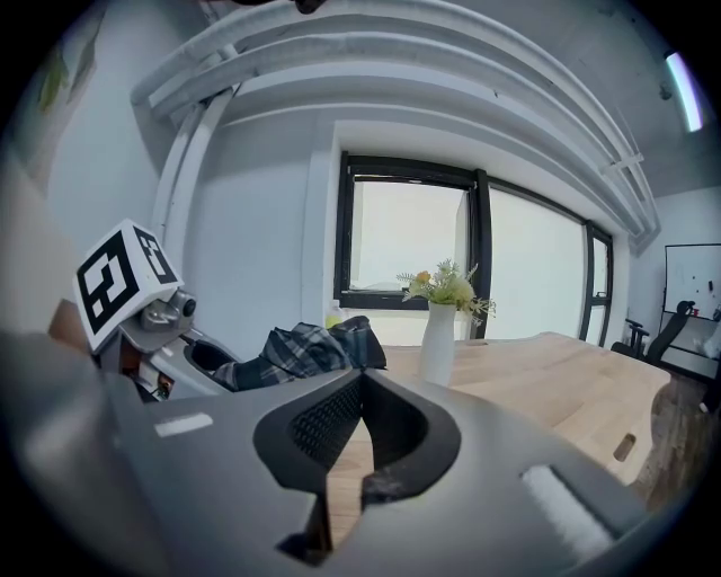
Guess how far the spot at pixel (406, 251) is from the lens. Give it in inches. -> It's 39.9 inches away.
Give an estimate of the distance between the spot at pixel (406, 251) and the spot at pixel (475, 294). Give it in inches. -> 20.4 inches or so.
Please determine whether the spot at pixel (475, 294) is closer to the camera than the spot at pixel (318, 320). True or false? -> false
